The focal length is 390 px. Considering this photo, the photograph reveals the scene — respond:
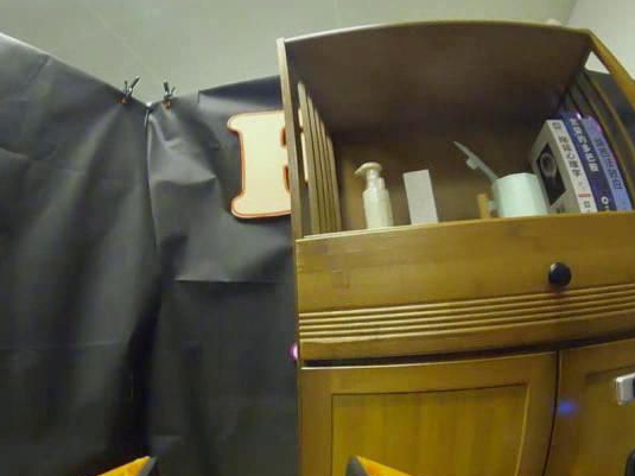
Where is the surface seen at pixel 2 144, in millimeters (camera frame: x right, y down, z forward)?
(-525, -211, 473)

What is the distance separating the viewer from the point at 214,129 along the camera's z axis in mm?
988

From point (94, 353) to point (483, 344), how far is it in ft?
1.85

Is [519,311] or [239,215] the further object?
[239,215]

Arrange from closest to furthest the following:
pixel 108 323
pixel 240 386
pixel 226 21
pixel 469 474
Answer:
pixel 469 474 < pixel 108 323 < pixel 240 386 < pixel 226 21

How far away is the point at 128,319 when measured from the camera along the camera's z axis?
60.2 centimetres

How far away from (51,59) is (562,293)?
99.9 cm

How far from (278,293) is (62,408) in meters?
0.49

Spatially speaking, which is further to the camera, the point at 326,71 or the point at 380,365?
the point at 326,71

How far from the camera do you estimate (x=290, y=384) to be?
2.340 ft

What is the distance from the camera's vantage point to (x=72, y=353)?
483mm

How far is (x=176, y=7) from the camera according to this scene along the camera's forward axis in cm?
145.1

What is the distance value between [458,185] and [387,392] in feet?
1.83

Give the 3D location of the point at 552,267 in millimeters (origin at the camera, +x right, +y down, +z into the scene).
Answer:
(240, 25, 333)

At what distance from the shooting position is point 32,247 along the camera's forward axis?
49.5cm

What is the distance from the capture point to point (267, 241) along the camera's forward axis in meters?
0.83

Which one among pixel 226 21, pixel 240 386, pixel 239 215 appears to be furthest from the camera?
pixel 226 21

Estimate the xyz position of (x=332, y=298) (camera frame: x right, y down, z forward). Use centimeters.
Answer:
(1.7, 7.0, 38.5)

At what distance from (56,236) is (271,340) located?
47.7 centimetres

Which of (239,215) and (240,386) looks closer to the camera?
(240,386)

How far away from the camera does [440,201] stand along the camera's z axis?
0.76 meters

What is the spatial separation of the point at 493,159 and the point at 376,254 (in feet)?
1.81

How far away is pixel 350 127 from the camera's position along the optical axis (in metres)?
0.86
